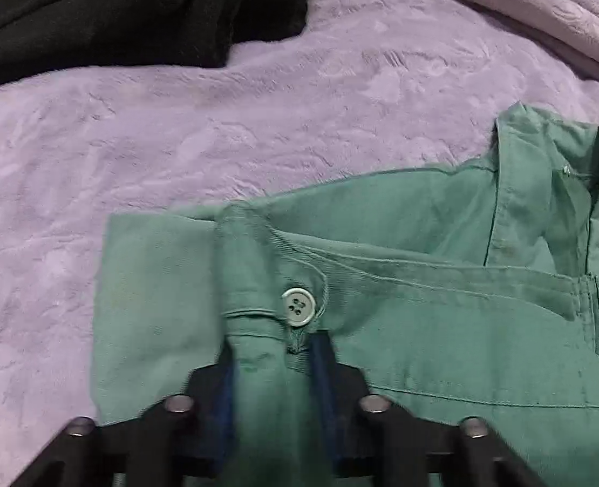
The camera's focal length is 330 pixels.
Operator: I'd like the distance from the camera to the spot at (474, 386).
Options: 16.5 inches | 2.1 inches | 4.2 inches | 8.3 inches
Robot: 4.2 inches
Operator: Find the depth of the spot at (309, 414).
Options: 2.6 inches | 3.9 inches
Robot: 3.9 inches
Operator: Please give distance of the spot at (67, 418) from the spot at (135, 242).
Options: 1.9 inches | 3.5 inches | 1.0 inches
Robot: 3.5 inches
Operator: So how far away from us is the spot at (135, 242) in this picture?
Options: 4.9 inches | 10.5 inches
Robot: 4.9 inches
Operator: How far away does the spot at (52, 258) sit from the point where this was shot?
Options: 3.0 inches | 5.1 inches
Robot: 5.1 inches
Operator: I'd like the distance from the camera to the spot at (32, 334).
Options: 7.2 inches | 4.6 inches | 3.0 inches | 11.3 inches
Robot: 4.6 inches
